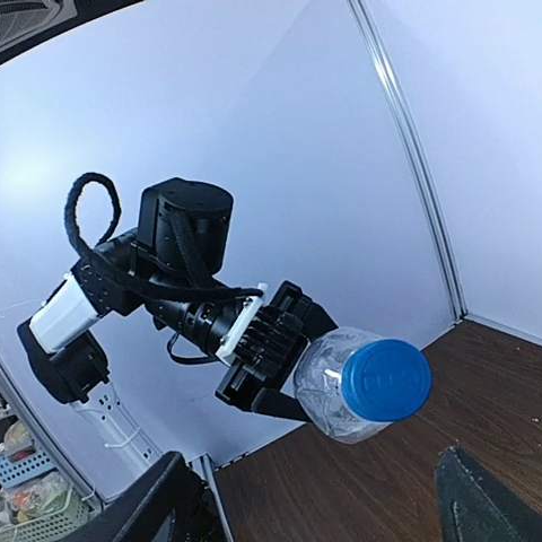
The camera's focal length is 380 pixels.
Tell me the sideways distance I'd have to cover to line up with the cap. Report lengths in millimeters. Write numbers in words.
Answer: Right: twenty-five millimetres
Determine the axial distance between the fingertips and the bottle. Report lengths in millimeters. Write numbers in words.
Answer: Thirty-six millimetres
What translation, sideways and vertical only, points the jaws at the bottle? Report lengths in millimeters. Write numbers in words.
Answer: Right: sixteen millimetres, up: three millimetres
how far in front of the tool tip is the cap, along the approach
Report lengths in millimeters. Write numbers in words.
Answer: Thirty-seven millimetres
